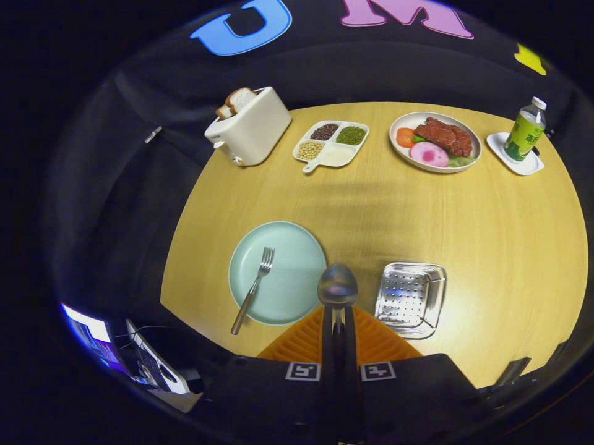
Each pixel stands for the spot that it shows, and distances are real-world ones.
1. Give me the direct distance from point <440, 239> to point <188, 201>.
69.4 cm.
2. Seen from the camera, which is farther off, point <225, 146> or point <443, 169>?
Point <225, 146>.
3. Estimate how far from the lens point <408, 96> is.
43.7 cm.
4. I want to know how far point <357, 259> is from the camera.
30.8 cm.
